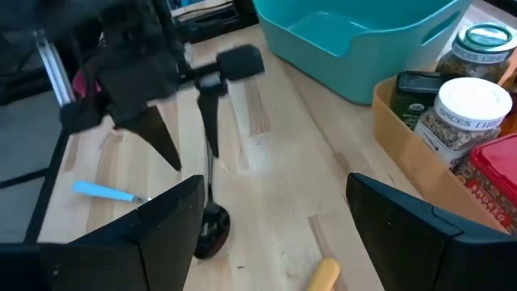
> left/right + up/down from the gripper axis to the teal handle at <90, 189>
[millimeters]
To line the gripper up with the teal handle at <90, 189> in its own frame, it should move 226 millimeters to the left and 118 millimeters down.
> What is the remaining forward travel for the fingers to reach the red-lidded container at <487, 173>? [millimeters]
Something like 72 millimeters.
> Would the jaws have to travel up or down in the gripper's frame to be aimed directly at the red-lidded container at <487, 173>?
For pointing at the red-lidded container at <487, 173>, the required vertical shift in the end effector's frame is down.
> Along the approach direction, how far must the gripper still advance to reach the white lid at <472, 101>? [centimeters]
Close to 9.3 centimeters.
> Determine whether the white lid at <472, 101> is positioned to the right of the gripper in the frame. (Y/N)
Y
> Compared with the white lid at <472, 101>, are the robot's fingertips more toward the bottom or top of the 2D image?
The robot's fingertips are nearer the bottom of the 2D image than the white lid at <472, 101>.
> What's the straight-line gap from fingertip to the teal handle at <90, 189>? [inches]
The fingertips are 12.7 inches from the teal handle at <90, 189>.
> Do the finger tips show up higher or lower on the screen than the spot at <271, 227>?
In the image, the finger tips appear higher than the spot at <271, 227>.
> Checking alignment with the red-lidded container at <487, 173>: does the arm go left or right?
Confirmed: right.
